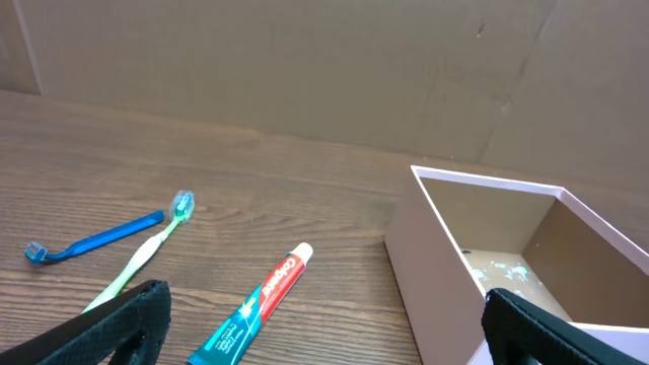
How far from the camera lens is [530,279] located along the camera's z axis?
1.231 ft

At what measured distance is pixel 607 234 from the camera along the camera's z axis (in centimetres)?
30.6

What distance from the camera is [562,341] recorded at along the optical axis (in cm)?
6.4

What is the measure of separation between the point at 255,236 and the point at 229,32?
1.102ft

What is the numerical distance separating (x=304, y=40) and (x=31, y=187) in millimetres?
404

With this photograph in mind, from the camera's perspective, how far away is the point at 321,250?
358 mm

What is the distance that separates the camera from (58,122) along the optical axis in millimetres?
491

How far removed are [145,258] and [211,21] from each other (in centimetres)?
37.3

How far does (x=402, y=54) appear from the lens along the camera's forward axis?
1.756 ft

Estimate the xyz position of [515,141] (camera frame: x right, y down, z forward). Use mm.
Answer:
(364, -81, 628)

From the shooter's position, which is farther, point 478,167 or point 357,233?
point 478,167

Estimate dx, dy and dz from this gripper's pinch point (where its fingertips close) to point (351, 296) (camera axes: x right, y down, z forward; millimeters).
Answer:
(25, 73, 216)

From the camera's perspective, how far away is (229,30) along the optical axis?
506 millimetres

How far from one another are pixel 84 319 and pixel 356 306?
263 millimetres

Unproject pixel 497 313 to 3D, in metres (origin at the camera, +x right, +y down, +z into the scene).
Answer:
(0.046, 0.035, 0.088)

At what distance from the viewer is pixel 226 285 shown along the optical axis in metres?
0.297

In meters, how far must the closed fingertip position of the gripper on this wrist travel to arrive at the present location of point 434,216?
0.195

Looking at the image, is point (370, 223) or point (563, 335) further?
point (370, 223)

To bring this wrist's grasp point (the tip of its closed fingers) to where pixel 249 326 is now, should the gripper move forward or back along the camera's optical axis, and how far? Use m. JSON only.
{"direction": "forward", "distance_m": 0.159}

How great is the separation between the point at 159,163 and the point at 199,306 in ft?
0.818

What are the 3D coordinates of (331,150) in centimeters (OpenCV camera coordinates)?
(0.9, -5.9, 58.3)

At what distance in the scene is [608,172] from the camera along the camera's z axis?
671 mm

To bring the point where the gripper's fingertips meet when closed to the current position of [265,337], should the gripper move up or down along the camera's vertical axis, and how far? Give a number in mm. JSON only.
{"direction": "down", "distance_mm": 88}

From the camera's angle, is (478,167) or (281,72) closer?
(281,72)

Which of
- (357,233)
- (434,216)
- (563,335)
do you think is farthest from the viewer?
(357,233)

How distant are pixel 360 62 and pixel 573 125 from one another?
0.425 meters

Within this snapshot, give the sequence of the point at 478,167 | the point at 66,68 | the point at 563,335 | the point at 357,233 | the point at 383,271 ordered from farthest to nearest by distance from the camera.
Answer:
the point at 478,167
the point at 66,68
the point at 357,233
the point at 383,271
the point at 563,335
